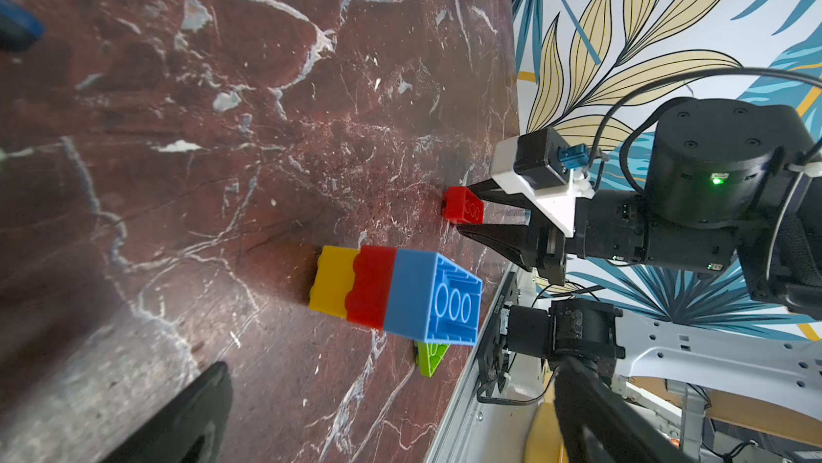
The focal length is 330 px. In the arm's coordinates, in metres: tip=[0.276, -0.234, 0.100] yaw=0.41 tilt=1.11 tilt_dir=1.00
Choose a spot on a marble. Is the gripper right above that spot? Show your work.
Marble: at (249, 107)
Spot straight below the gripper: (220, 321)
Gap right in the image ≈ 0.011 m
Gap up in the image ≈ 0.088 m
Image right, in the arm's axes = (cos(yaw), sin(yaw)) = (cos(0.41), sin(0.41)) = (0.917, 0.399)
Image up, in the arm's axes = (-sin(yaw), cos(yaw)) = (-0.399, 0.917)
Move = gap right × image right + gap up × image up = 0.011 × (0.917, 0.399) + 0.088 × (-0.399, 0.917) = (-0.025, 0.085) m
New position = tip + move = (0.276, -0.234) + (-0.025, 0.085) = (0.251, -0.149) m
Length of the move = √((-0.025)² + 0.085²) = 0.089 m
Lined up (within 0.02 m)? 0.089 ≥ 0.02, so no
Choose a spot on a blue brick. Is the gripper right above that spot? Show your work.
Blue brick: at (435, 299)
Spot straight below the gripper: (220, 321)
Gap right in the image ≈ 0.042 m
Gap up in the image ≈ 0.010 m
Image right, in the arm's axes = (cos(yaw), sin(yaw)) = (cos(0.41), sin(0.41)) = (0.917, 0.399)
Image up, in the arm's axes = (-sin(yaw), cos(yaw)) = (-0.399, 0.917)
Move = gap right × image right + gap up × image up = 0.042 × (0.917, 0.399) + 0.010 × (-0.399, 0.917) = (0.035, 0.026) m
New position = tip + move = (0.276, -0.234) + (0.035, 0.026) = (0.311, -0.208) m
Length of the move = √(0.035² + 0.026²) = 0.044 m
Lined up (within 0.02 m)? 0.044 ≥ 0.02, so no
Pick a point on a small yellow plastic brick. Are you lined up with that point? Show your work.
Small yellow plastic brick: at (333, 282)
Spot straight below the gripper: (220, 321)
Gap right in the image ≈ 0.047 m
Gap up in the image ≈ 0.009 m
Image right, in the arm's axes = (cos(yaw), sin(yaw)) = (cos(0.41), sin(0.41)) = (0.917, 0.399)
Image up, in the arm's axes = (-sin(yaw), cos(yaw)) = (-0.399, 0.917)
Move = gap right × image right + gap up × image up = 0.047 × (0.917, 0.399) + 0.009 × (-0.399, 0.917) = (0.040, 0.027) m
New position = tip + move = (0.276, -0.234) + (0.040, 0.027) = (0.316, -0.207) m
Length of the move = √(0.040² + 0.027²) = 0.048 m
Lined up (within 0.02 m)? 0.048 ≥ 0.02, so no
